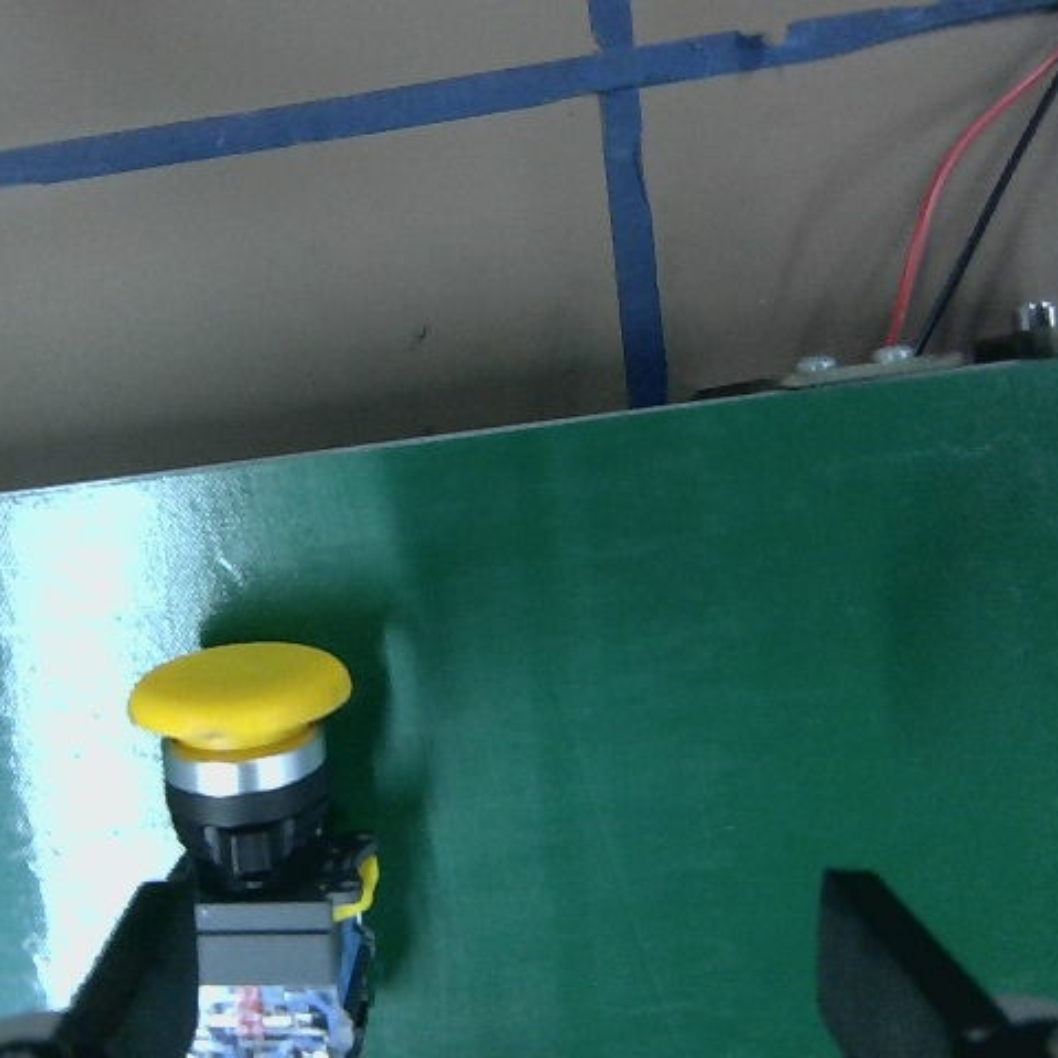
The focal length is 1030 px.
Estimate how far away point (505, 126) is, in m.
0.257
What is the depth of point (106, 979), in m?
0.117
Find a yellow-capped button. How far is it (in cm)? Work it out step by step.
Location: (247, 695)
Edges: (132, 719), (348, 675)
Size in pixels = √((348 - 132)² + (719 - 675)²) = 220 px
Actual size ≈ 4.0 cm
Distance = focal length × actual size / size in pixels = 1030 × 4.0 / 220 = 18.7 cm
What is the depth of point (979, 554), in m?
0.191
